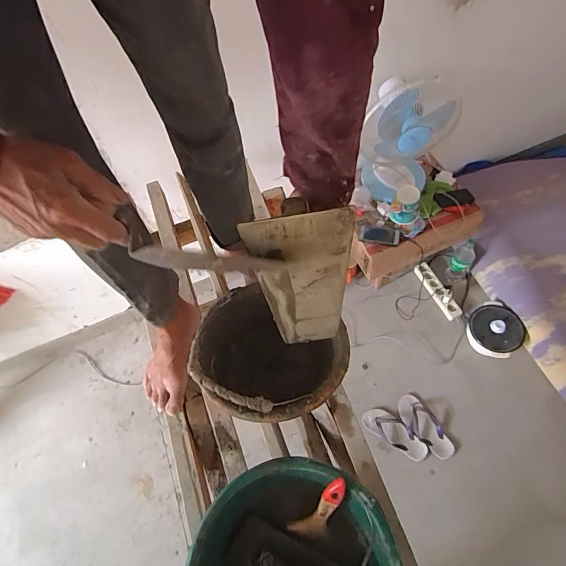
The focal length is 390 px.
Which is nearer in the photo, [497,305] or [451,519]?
[451,519]

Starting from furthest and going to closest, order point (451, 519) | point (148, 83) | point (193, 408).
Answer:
point (451, 519), point (193, 408), point (148, 83)

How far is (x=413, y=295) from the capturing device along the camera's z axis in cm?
166.6

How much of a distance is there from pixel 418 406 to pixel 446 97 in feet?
3.566

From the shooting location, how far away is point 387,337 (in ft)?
5.478

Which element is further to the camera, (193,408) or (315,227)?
(193,408)

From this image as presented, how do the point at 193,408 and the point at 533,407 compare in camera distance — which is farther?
the point at 533,407

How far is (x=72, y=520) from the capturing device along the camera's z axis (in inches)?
53.78

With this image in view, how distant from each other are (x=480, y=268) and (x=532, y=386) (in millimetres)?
504

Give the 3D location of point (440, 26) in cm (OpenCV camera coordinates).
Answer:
(48.9, -79.6, 120.6)

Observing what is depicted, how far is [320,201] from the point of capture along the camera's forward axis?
425mm

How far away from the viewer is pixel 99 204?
0.365 m

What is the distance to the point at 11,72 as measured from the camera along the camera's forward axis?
41.7 cm

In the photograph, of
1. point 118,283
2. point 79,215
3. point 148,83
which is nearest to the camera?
point 79,215

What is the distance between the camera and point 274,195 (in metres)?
1.045

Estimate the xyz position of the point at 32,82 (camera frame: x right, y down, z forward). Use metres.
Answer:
(-0.281, -0.225, 0.435)

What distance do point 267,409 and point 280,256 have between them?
25.4cm

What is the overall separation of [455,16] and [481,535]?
168.1 cm

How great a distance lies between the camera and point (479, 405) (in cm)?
149.4

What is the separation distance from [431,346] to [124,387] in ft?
4.328

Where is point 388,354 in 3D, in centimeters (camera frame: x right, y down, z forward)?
(45.1, 30.7, 163.4)

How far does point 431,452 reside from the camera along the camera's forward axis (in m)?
1.389

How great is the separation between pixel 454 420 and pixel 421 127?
1074 mm
